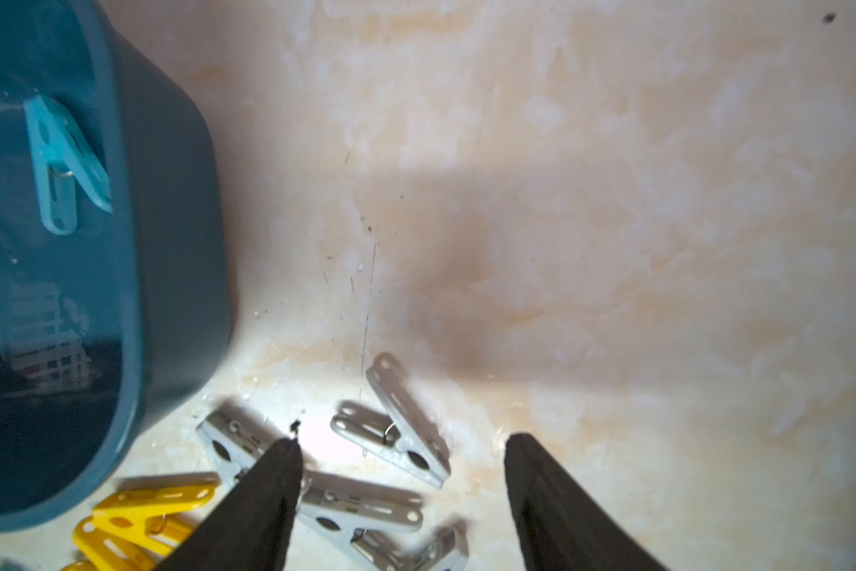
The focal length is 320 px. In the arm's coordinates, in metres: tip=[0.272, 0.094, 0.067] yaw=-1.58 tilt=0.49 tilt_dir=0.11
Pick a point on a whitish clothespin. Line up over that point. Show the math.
Whitish clothespin: pixel (391, 438)
Spot straight below the gripper: (406, 399)
Error right in the image: about -0.007 m
Error up in the image: about -0.017 m
Image right, in the arm's axes = (cos(yaw), sin(yaw)) = (cos(-1.58), sin(-1.58)) = (-0.009, -1.000)
Image up, in the arm's axes = (-sin(yaw), cos(yaw)) = (1.000, -0.009)
Move = error right * image right + error up * image up = -0.007 * (-0.009, -1.000) + (-0.017) * (1.000, -0.009) = (-0.017, 0.007) m
Target = tip + move = (0.272, 0.094) + (-0.017, 0.007) = (0.255, 0.101) m
Distance to move = sqrt((-0.017)^2 + 0.007^2) = 0.018 m
Lined up before moving (within 0.02 m)? 0.018 < 0.02, so yes
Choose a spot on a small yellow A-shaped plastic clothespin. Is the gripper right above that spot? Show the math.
Small yellow A-shaped plastic clothespin: pixel (133, 514)
Spot straight below the gripper: (406, 399)
Error right in the image: about -0.128 m
Error up in the image: about -0.050 m
Image right, in the arm's axes = (cos(yaw), sin(yaw)) = (cos(-1.58), sin(-1.58)) = (-0.009, -1.000)
Image up, in the arm's axes = (-sin(yaw), cos(yaw)) = (1.000, -0.009)
Move = error right * image right + error up * image up = -0.128 * (-0.009, -1.000) + (-0.050) * (1.000, -0.009) = (-0.049, 0.128) m
Target = tip + move = (0.272, 0.094) + (-0.049, 0.128) = (0.223, 0.222) m
Distance to move = sqrt((-0.049)^2 + 0.128^2) = 0.137 m
Lined up (within 0.02 m)? 0.137 >= 0.02, so no
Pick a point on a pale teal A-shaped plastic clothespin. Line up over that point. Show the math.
Pale teal A-shaped plastic clothespin: pixel (66, 160)
Spot straight below the gripper: (406, 399)
Error right in the image: about -0.154 m
Error up in the image: about 0.102 m
Image right, in the arm's axes = (cos(yaw), sin(yaw)) = (cos(-1.58), sin(-1.58)) = (-0.009, -1.000)
Image up, in the arm's axes = (-sin(yaw), cos(yaw)) = (1.000, -0.009)
Move = error right * image right + error up * image up = -0.154 * (-0.009, -1.000) + 0.102 * (1.000, -0.009) = (0.103, 0.153) m
Target = tip + move = (0.272, 0.094) + (0.103, 0.153) = (0.375, 0.247) m
Distance to move = sqrt(0.103^2 + 0.153^2) = 0.184 m
Lined up before moving (within 0.02 m)? 0.184 >= 0.02, so no
